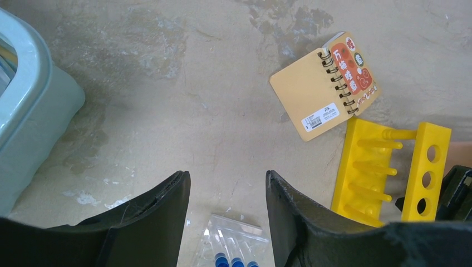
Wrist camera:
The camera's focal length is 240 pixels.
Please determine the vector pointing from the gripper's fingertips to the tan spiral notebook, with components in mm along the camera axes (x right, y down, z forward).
(125, -87, 172)
